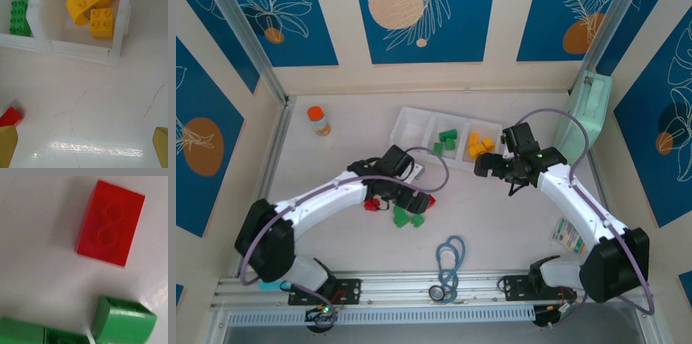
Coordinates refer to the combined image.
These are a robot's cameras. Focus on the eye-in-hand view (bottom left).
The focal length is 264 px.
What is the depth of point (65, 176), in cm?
17.8
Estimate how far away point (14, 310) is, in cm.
17.7
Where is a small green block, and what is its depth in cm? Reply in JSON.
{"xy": [124, 321], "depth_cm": 16.0}
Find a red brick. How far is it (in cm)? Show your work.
Pixel: (111, 223)
Edge pixels: (99, 259), (120, 187)
Size in the image = √((120 - 99)² + (259 - 187)²) = 75 px
True size ≈ 4.7 cm
Distance = focal length · true size / size in the image = 264 · 4.7 / 75 = 16.5 cm
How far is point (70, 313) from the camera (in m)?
0.185
